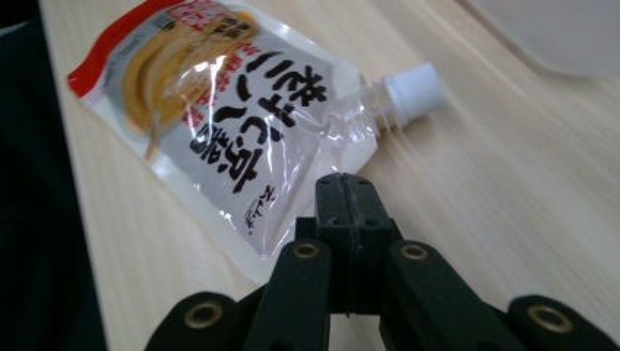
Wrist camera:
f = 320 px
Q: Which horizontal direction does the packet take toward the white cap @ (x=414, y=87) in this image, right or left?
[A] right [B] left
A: A
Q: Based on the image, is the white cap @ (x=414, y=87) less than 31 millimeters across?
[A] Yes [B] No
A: A
